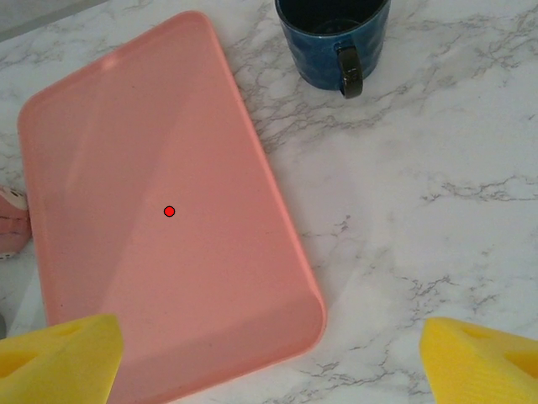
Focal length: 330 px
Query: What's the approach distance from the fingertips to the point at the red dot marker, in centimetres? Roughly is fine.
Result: 23
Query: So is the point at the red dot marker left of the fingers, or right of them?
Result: left
